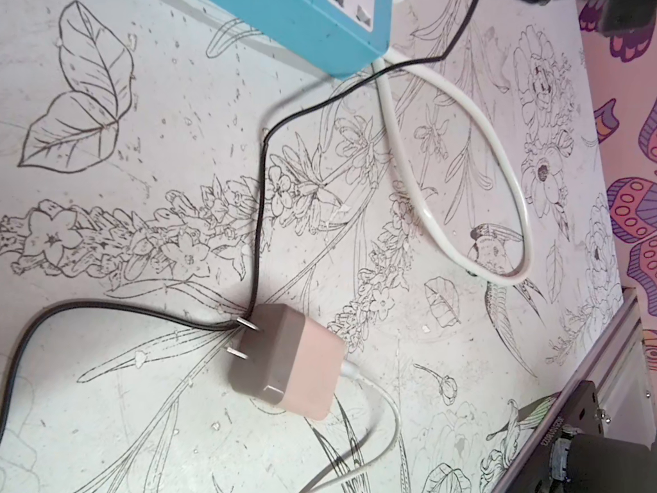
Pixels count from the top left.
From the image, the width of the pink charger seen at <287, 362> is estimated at 5.1cm.
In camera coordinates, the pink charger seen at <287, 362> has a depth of 19.0cm.
